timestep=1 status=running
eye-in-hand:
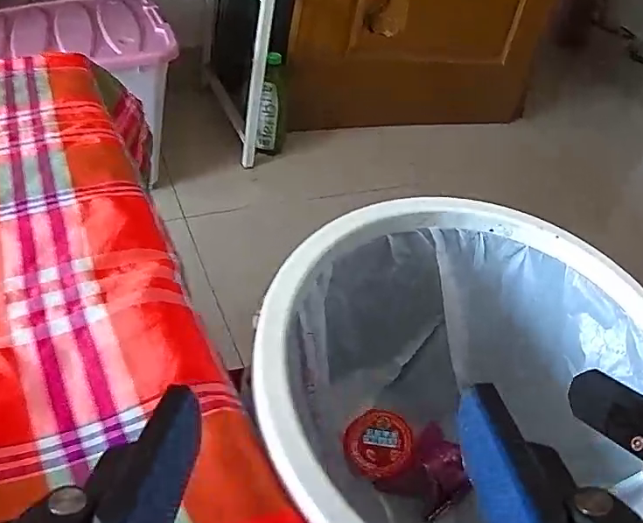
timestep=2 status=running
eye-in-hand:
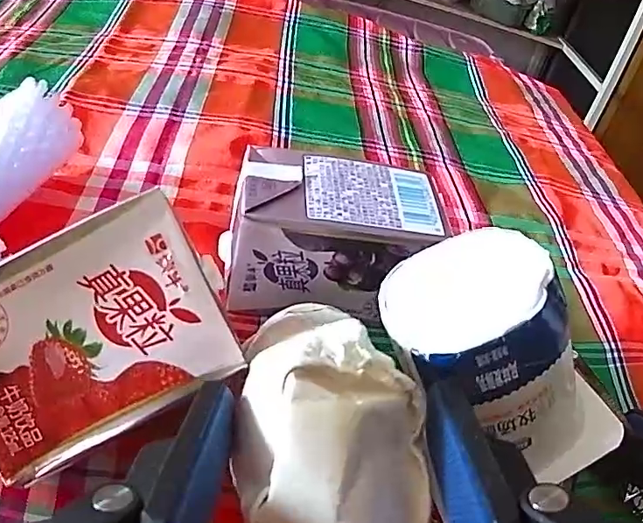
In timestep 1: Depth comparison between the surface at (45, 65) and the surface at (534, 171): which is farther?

the surface at (534, 171)

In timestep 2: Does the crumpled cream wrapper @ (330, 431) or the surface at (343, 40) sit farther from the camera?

the surface at (343, 40)

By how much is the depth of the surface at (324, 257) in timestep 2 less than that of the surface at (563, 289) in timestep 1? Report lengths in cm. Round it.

14 centimeters

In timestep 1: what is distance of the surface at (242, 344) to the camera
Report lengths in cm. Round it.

about 85 centimeters

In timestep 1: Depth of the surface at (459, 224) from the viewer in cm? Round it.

about 32 centimeters

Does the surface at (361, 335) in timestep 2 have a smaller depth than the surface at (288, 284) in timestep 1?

yes

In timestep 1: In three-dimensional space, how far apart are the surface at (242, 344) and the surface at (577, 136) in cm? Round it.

about 143 centimeters

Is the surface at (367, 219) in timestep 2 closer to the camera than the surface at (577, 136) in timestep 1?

yes

